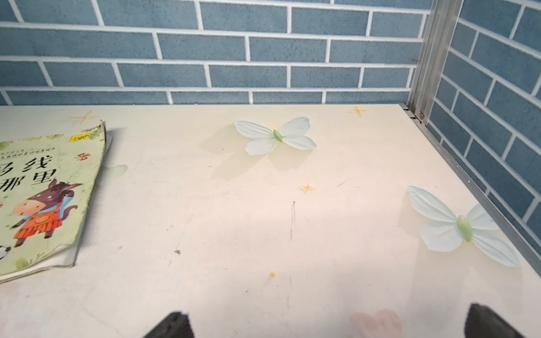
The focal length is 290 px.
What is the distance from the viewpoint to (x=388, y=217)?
276mm

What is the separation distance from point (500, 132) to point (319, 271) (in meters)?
0.299

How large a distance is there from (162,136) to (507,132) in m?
0.438

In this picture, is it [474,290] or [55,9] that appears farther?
[55,9]

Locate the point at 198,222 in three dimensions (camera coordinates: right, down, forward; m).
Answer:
(-0.062, 0.045, 0.282)

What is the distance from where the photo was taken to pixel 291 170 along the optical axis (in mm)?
337

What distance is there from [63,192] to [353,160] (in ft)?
0.981

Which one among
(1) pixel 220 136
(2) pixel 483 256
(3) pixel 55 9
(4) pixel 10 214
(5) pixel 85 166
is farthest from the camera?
(3) pixel 55 9

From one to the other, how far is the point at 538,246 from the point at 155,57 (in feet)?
1.818

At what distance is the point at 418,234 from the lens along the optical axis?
0.259 m

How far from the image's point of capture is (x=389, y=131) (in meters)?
0.403

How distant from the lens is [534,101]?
0.903 feet

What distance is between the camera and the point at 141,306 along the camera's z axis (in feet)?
0.739

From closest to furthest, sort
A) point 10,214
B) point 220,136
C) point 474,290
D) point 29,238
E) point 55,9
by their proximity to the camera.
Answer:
point 474,290
point 29,238
point 10,214
point 220,136
point 55,9

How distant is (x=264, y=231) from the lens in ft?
0.886

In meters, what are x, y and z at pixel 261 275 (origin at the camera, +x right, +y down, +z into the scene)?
(-0.004, 0.078, 0.236)

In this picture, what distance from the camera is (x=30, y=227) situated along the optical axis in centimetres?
28.1

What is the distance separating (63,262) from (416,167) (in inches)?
14.00

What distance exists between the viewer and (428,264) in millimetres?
233

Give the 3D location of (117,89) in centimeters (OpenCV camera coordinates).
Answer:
(-22.5, -11.4, 48.4)

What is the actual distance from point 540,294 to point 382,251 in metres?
0.131

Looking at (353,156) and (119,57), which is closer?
(353,156)

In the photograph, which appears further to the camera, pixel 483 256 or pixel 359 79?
pixel 359 79
